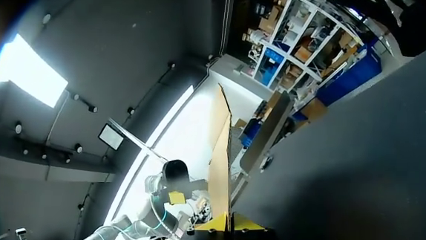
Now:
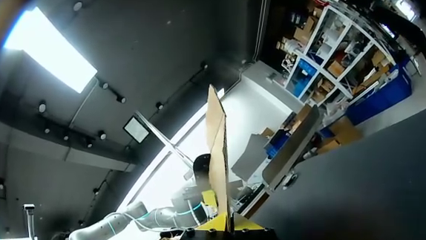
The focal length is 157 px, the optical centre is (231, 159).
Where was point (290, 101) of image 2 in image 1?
[260, 90]
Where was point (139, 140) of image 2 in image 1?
[115, 147]
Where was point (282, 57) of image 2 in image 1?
[248, 48]
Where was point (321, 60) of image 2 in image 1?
[288, 47]
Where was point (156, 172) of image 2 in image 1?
[136, 178]
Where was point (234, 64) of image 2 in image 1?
[201, 60]
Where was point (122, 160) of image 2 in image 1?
[101, 171]
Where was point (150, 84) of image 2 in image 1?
[119, 90]
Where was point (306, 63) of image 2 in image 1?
[272, 52]
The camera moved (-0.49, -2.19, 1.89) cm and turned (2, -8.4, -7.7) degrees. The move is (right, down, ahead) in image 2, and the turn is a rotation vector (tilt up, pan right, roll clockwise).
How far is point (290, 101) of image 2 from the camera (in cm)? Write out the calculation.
Same point in image 1: (260, 90)
Lens distortion: too large to triangulate
Estimated depth ≈ 328.8 cm
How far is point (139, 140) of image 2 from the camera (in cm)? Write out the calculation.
Same point in image 1: (115, 147)
Lens distortion: too large to triangulate
Estimated depth ≈ 156.2 cm
